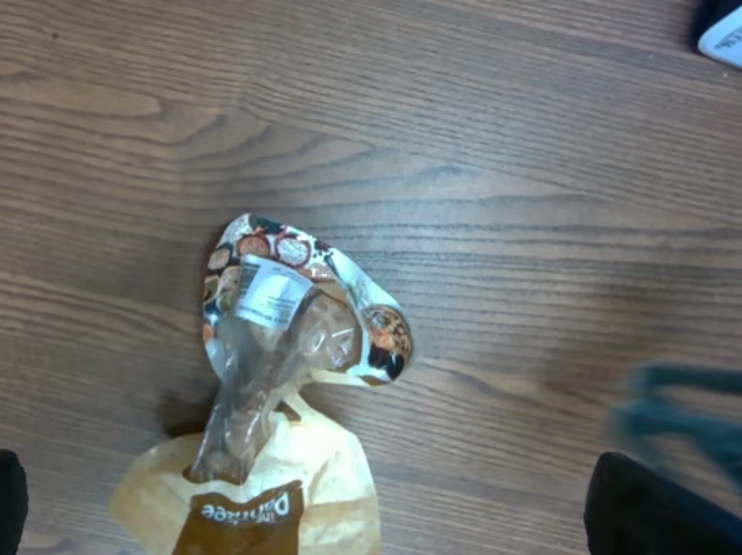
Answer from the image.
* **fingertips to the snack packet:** 21.0 cm
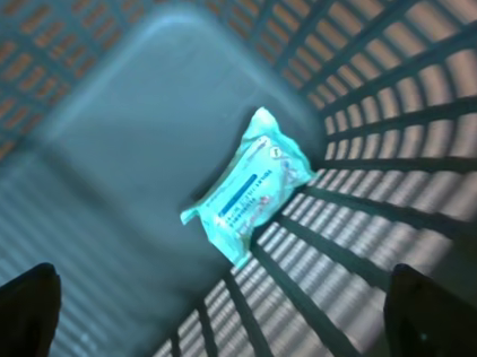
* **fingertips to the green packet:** 24.5 cm
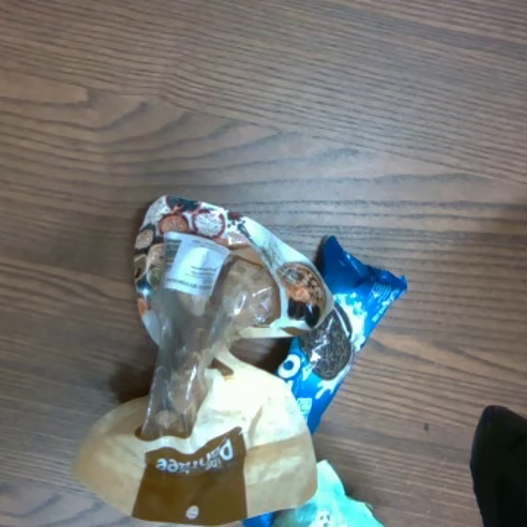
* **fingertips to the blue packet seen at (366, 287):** 22.6 cm
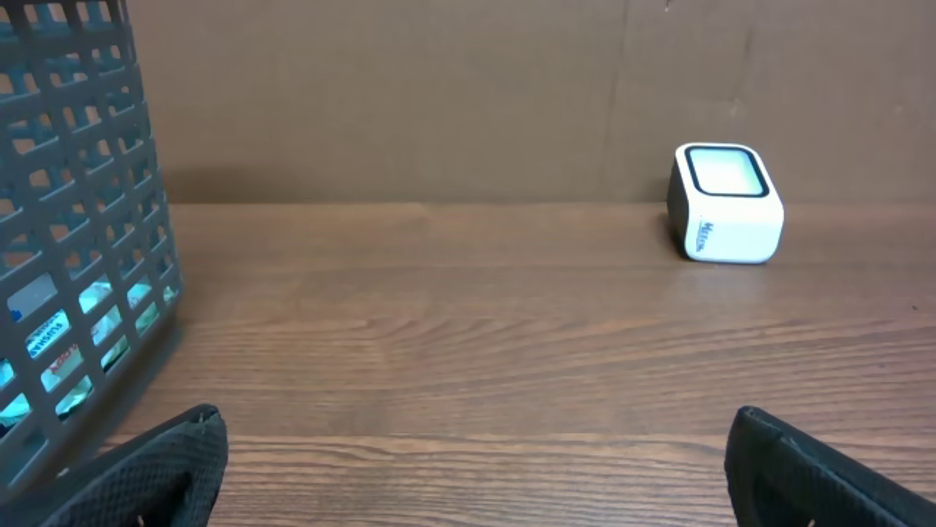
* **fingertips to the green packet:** 26.7 cm
